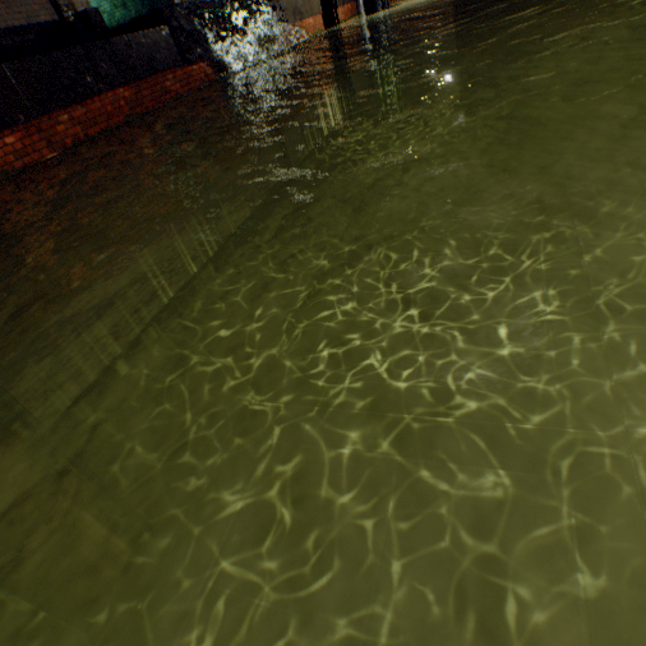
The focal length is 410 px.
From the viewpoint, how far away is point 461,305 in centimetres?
736

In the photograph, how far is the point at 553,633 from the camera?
3583mm

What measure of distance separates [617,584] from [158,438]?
5.75m

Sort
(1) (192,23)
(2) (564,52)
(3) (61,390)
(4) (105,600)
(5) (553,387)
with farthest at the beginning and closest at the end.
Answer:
(2) (564,52)
(1) (192,23)
(3) (61,390)
(5) (553,387)
(4) (105,600)

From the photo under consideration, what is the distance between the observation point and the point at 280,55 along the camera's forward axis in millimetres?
12223

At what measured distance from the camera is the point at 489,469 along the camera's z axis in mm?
4799

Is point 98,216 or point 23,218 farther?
point 98,216

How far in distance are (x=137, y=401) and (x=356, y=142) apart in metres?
12.7

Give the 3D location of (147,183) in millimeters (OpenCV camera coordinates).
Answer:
(-3313, -2647, 7707)

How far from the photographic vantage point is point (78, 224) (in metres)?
6.47

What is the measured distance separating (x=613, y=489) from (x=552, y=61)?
13186mm

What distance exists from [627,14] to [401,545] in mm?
14822

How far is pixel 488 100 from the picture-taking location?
43.5 ft

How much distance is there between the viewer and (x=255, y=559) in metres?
4.84

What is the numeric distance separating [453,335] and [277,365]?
10.0 ft

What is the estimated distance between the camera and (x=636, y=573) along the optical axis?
11.9ft

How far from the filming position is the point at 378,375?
6494 millimetres

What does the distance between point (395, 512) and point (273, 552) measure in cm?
151

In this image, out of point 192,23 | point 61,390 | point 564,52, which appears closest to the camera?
point 61,390

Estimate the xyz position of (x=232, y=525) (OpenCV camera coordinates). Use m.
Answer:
(-1.13, 2.53, 5.16)

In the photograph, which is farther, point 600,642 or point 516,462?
point 516,462

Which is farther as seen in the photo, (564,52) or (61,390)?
(564,52)

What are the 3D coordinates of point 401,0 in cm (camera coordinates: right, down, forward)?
(396, -1621, 2029)
